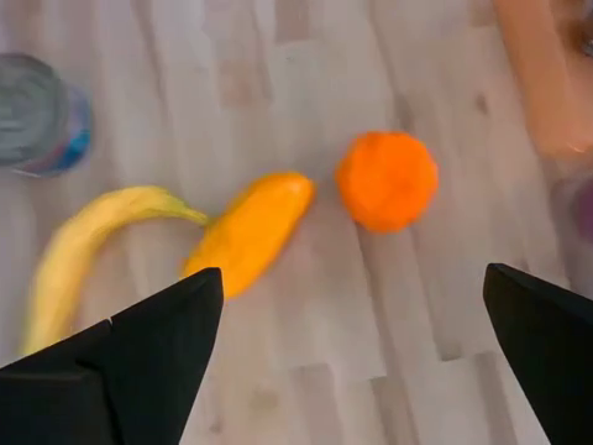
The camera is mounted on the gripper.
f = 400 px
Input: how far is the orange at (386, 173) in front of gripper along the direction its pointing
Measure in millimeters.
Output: 173 millimeters
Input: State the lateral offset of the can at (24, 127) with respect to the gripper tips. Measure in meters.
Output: 0.227 meters left
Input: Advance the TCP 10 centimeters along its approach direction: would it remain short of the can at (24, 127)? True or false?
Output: true
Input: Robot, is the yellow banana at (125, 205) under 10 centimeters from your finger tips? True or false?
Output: false
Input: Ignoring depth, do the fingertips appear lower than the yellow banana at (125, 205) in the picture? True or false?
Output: true
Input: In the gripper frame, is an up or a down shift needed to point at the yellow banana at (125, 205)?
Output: down
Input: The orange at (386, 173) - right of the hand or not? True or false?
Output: true
